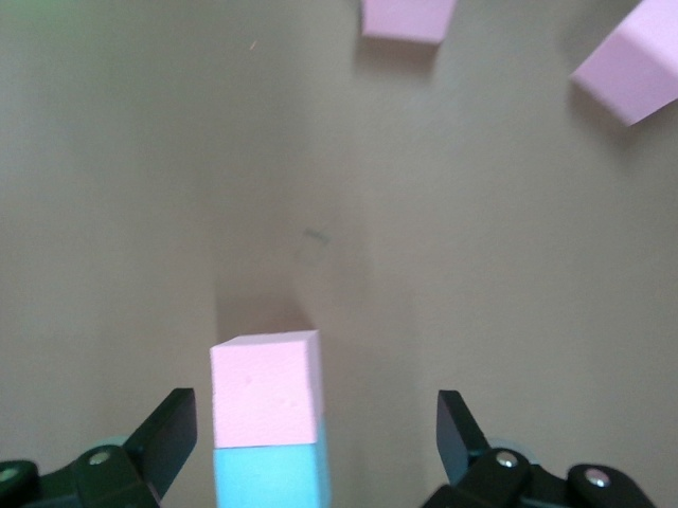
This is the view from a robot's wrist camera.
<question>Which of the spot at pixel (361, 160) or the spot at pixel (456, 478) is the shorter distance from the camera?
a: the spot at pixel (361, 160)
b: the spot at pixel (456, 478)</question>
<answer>b</answer>
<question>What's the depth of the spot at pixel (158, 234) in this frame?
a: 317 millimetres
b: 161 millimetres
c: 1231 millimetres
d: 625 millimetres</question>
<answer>a</answer>
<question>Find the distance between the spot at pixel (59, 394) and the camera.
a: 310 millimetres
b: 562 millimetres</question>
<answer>a</answer>
